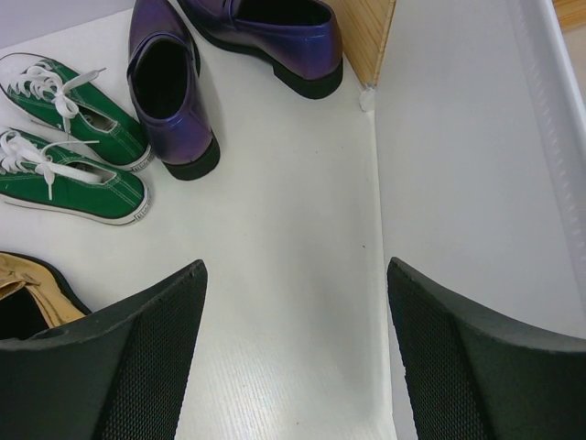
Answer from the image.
**To make the sneaker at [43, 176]'s bounding box enclose the purple shoe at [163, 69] as well, do you extend it on the right or left side?**
right

**Viewed upside down, would the sneaker look higher in the photo than the purple shoe?**
yes

**If the wrist rolled 180 degrees so the camera is upside down, would the purple shoe show up to the left or right of the sneaker?**
left

**Measuring in pixels up from the bottom edge of the photo, is the sneaker at a greater height than the purple shoe?**
no

